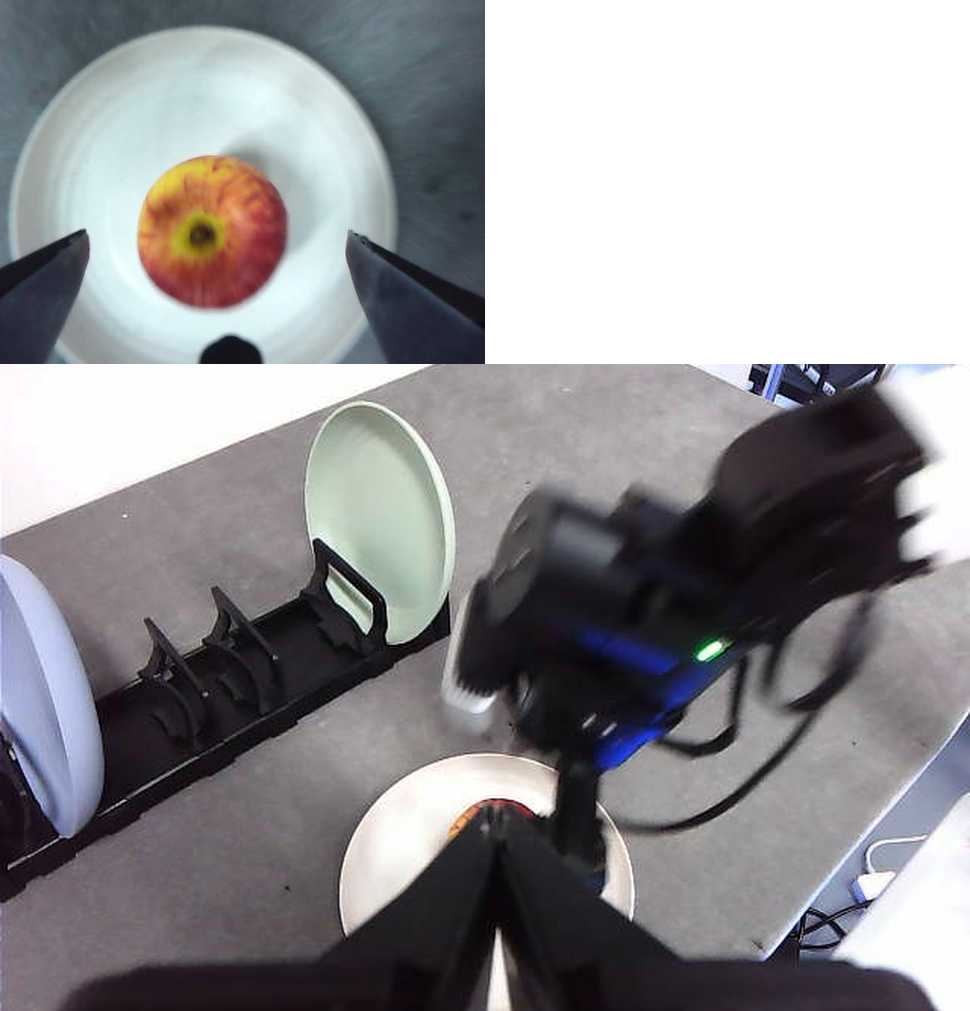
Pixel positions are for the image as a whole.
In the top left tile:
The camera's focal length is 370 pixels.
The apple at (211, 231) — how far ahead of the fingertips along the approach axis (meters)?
About 0.019 meters, forward only.

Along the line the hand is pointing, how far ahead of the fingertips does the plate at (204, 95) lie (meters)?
The plate at (204, 95): 0.107 meters.

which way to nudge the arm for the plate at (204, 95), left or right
Left, no doubt.

